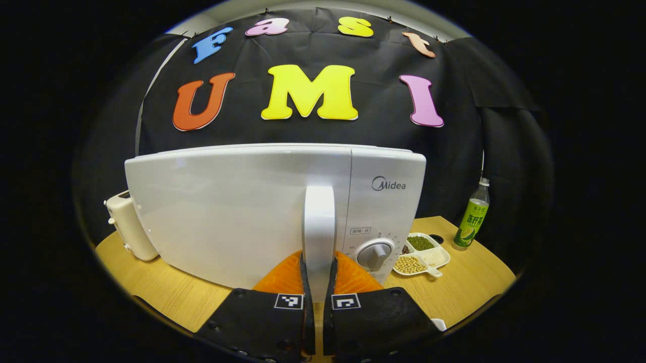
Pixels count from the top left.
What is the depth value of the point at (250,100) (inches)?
18.7 inches

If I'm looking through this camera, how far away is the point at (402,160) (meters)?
0.106 meters

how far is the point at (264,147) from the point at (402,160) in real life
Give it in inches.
3.9 inches

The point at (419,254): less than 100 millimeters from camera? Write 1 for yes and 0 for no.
0

